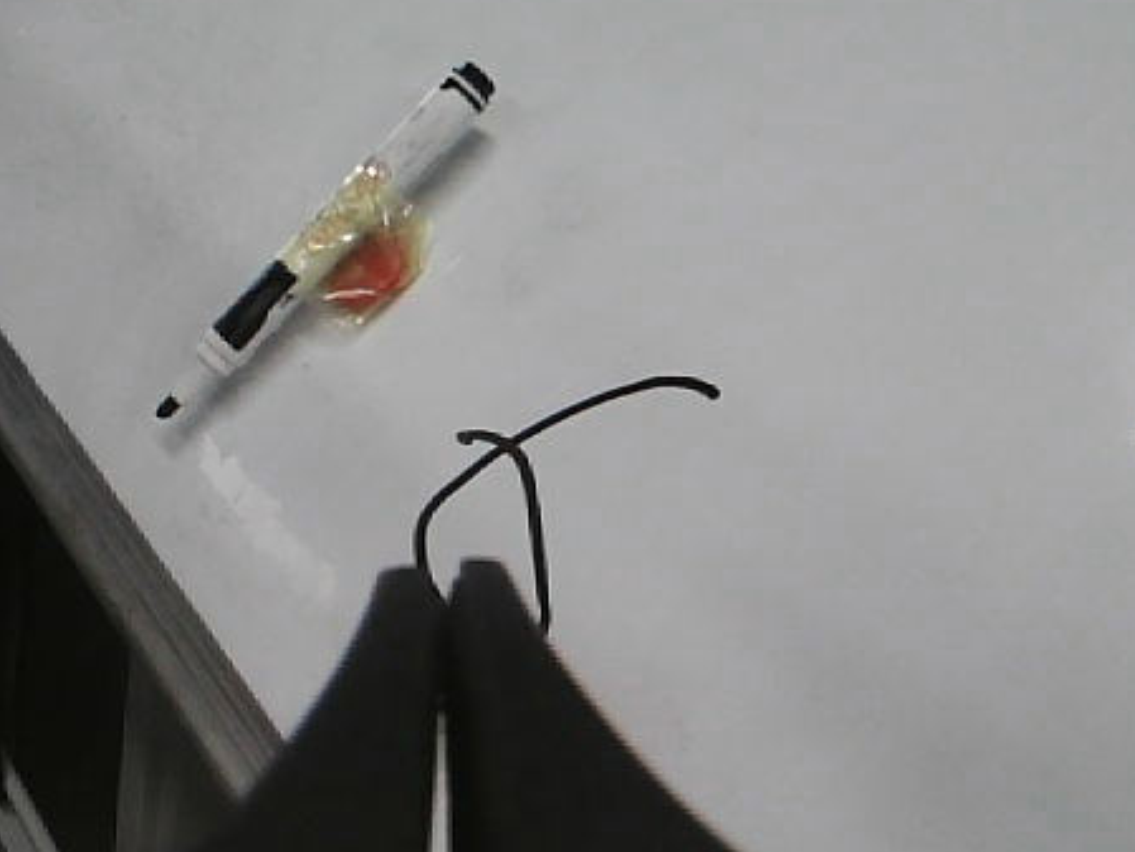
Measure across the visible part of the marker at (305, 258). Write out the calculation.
True span ~ 14.4 cm
Edge pixels: (157, 411), (485, 74)
Apparent span = sqrt((485 - 157)**2 + (411 - 74)**2) = 470 px
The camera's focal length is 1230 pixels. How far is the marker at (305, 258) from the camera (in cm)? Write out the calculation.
Distance from the camera = focal length * true span / apparent span = 1230 * 14.4 / 470 = 37.7 cm
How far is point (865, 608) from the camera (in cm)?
28.8
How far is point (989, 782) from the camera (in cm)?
26.5
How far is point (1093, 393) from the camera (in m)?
0.290
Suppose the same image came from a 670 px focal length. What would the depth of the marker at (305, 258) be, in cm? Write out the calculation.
Distance from the camera = focal length * true span / apparent span = 670 * 14.4 / 470 = 20.5 cm
